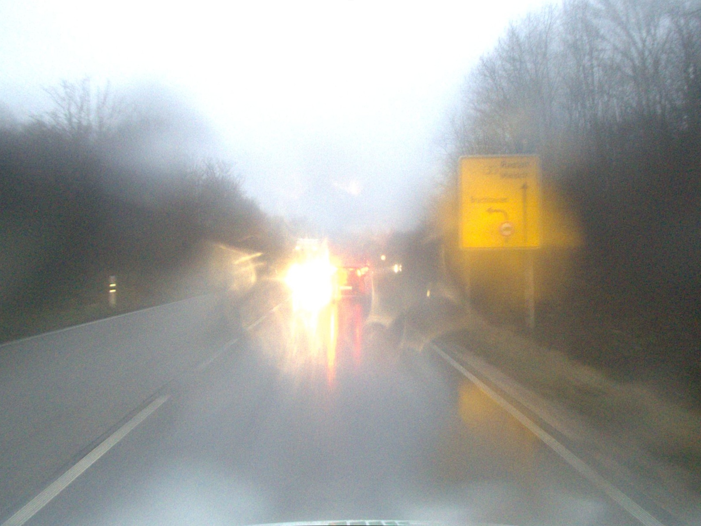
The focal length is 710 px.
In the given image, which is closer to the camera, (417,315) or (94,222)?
(417,315)

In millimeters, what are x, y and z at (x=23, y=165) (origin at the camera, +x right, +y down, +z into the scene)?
(-11325, -3206, 24429)

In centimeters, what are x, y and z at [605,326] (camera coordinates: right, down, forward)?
(615, 146, 1710)

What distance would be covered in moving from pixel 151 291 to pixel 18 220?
818 cm

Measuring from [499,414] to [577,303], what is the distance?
12.5 feet

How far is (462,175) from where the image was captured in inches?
777

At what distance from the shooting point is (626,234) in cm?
1714

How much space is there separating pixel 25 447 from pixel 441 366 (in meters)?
15.0

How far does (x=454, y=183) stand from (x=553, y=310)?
4.34 metres

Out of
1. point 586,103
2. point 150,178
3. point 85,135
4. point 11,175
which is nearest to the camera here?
point 586,103

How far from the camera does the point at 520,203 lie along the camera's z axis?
1969 cm

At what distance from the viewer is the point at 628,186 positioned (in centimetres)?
1649

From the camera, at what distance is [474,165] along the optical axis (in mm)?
19692

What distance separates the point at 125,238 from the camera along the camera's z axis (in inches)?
1458

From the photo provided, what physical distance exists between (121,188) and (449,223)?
22.2 meters

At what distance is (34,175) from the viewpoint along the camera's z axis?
26173 mm

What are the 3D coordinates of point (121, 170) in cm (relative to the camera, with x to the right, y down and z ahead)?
(-1137, -437, 3504)

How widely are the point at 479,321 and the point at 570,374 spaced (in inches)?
409

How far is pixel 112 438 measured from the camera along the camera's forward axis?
609 cm

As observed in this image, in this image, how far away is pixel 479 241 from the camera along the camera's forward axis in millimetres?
19689

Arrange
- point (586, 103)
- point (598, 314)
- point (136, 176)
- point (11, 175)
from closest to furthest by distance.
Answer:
point (598, 314) → point (586, 103) → point (11, 175) → point (136, 176)

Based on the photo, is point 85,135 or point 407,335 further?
point 85,135

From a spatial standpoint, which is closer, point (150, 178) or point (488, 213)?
point (488, 213)
